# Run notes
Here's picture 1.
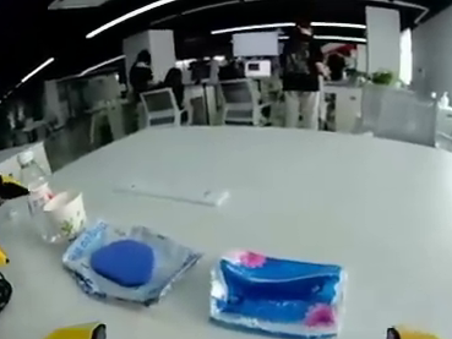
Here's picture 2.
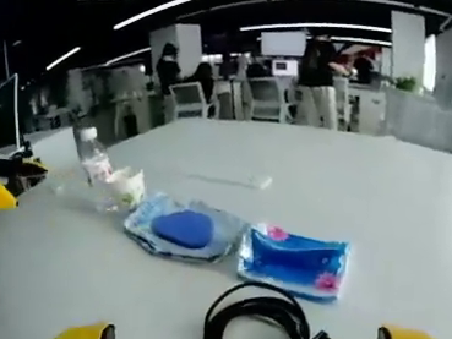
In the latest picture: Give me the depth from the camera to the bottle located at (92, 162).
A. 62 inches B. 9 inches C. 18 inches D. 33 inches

C.

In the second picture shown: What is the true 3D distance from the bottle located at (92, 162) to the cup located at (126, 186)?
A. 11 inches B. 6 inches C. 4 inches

C.

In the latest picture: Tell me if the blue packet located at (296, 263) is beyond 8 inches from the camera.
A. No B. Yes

B.

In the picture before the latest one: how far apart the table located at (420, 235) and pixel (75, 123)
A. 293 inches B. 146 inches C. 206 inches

C.

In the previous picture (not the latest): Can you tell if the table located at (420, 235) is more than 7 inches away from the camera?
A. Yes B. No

A.

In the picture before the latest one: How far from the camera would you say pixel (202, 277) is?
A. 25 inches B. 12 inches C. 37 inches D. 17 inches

B.

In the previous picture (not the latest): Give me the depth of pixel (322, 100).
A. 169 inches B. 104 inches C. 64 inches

B.

